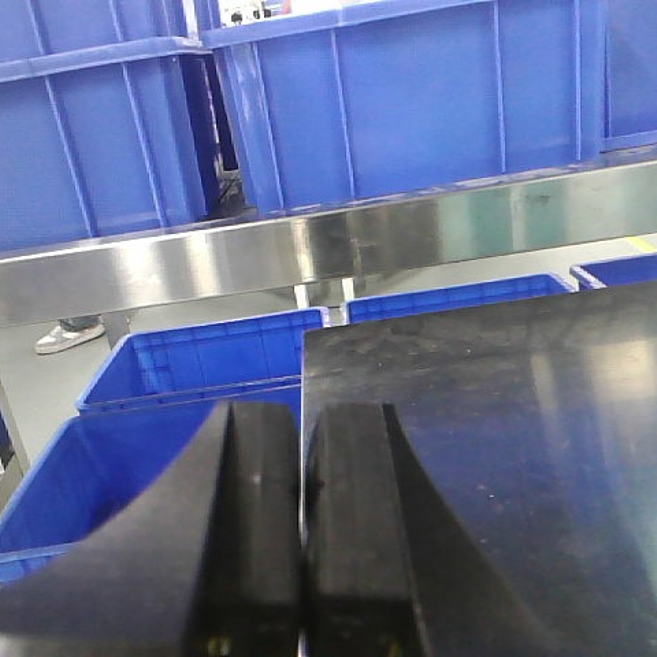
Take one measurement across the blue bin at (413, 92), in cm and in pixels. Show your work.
Real span ≈ 32.0 cm
Edges: (231, 122), (603, 62)
Span in pixels = √((603 - 231)² + (122 - 62)²) = 377 px
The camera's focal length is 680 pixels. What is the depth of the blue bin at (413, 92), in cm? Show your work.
Depth = focal length × real span / span in pixels = 680 × 32.0 / 377 = 57.7 cm
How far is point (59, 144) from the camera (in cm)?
59.7
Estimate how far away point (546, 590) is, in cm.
29.3
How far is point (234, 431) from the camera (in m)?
0.105
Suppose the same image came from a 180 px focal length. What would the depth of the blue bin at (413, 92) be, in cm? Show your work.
Depth = focal length × real span / span in pixels = 180 × 32.0 / 377 = 15.3 cm
